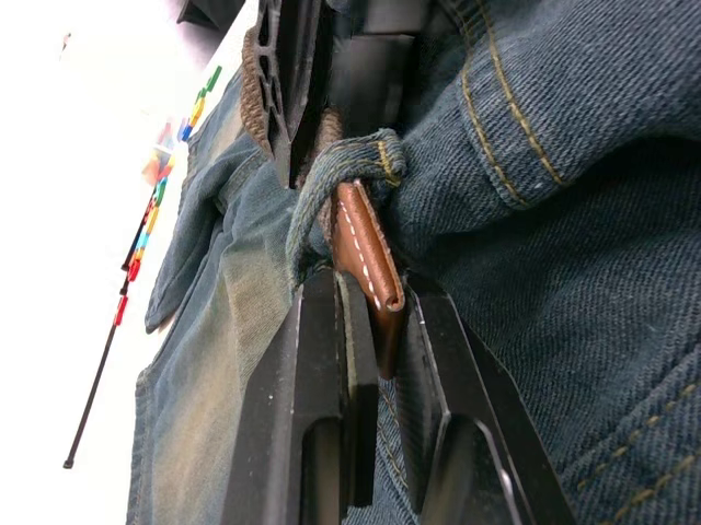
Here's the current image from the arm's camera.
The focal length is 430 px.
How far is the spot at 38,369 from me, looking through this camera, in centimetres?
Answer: Approximately 54.4 centimetres.
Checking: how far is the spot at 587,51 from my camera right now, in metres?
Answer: Approximately 0.073 metres.
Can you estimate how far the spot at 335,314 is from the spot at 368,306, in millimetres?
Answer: Approximately 9 millimetres.
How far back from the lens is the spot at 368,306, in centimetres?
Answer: Approximately 7.9 centimetres.
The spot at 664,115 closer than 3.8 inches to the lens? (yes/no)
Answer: Yes.
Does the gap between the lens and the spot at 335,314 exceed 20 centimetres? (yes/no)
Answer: No.
